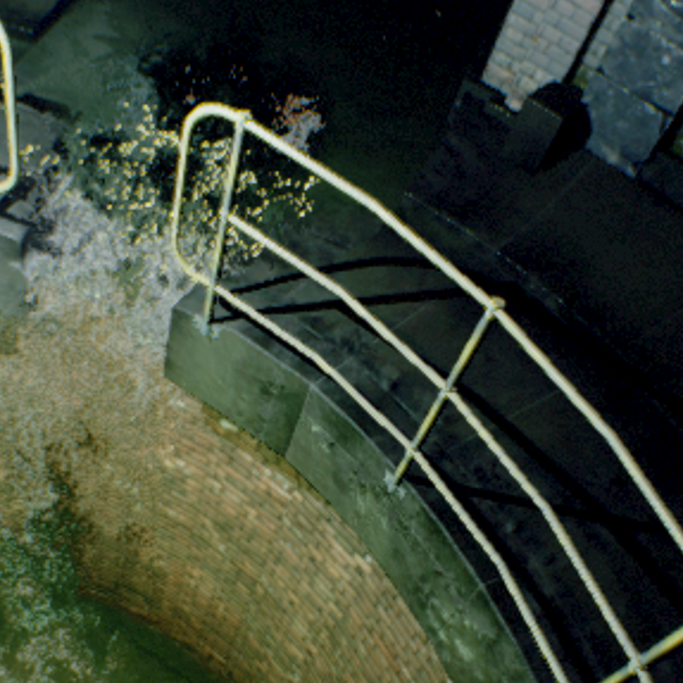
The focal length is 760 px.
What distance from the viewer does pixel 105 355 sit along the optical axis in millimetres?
5535

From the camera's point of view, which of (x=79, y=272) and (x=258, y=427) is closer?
(x=258, y=427)

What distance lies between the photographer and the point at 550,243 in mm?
5751

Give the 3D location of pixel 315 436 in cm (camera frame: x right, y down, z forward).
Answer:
(-16, 58, 442)

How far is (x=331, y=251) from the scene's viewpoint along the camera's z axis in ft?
17.2

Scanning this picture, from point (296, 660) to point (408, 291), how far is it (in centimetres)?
348

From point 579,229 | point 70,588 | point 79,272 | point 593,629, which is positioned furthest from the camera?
point 70,588

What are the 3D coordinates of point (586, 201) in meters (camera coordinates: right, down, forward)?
(1.84, -1.00, 6.03)

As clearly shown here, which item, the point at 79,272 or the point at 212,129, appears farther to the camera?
the point at 212,129

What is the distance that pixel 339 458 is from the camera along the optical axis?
4349 millimetres

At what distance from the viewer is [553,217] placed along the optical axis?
19.5 feet

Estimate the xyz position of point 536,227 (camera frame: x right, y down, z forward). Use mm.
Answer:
(1424, -785, 5841)

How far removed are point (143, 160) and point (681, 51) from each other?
12.3 ft

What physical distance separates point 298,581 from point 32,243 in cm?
311

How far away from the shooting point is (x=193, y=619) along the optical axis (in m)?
7.41

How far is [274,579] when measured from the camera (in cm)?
610

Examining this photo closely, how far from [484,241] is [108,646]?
6664mm

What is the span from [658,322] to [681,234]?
82 cm

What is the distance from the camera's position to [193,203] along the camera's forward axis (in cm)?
558

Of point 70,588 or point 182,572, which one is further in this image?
point 70,588

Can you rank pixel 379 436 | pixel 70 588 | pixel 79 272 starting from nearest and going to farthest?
pixel 379 436, pixel 79 272, pixel 70 588

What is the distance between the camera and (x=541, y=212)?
19.5ft

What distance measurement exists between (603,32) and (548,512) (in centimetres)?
422
